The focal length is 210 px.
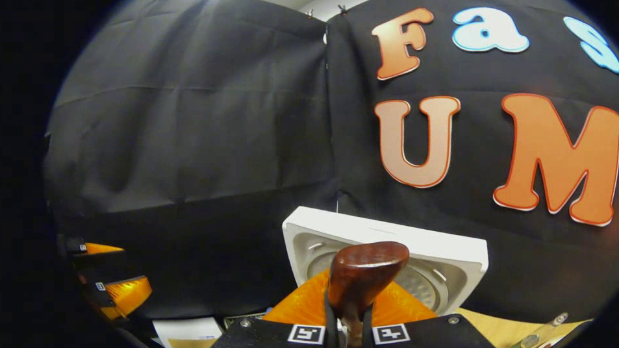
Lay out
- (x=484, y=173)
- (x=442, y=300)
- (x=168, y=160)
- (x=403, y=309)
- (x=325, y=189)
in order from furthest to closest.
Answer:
(x=325, y=189) > (x=168, y=160) > (x=484, y=173) > (x=442, y=300) > (x=403, y=309)

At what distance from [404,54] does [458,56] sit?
0.19 meters

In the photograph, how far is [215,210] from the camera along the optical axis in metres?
0.84

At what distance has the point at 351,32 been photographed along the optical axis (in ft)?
2.37

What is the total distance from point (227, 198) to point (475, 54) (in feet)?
3.47

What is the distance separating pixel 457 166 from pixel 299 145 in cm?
60.3

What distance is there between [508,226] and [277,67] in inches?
40.56

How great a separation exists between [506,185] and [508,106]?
0.704ft

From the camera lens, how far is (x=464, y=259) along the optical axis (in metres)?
0.12

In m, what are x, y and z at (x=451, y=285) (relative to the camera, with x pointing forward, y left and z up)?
(0.135, -0.128, -0.123)

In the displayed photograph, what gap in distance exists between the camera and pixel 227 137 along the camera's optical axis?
31.39 inches

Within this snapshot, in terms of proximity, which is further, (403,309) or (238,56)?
(238,56)

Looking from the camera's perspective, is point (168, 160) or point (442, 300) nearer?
point (442, 300)

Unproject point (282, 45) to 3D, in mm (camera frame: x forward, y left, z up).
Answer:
(785, 157, 668)

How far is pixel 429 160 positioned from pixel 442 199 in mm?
130

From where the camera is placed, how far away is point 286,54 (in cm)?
79.9

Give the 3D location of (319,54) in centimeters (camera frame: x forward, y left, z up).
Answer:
(90.4, -2.0, 69.4)

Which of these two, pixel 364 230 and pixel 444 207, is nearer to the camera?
pixel 364 230

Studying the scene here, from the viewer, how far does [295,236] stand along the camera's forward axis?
0.21m

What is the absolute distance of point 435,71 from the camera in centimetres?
43.6

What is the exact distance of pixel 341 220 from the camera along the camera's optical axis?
20.7 cm

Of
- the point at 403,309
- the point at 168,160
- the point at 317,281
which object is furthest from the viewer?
the point at 168,160

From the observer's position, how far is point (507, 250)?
0.979 ft
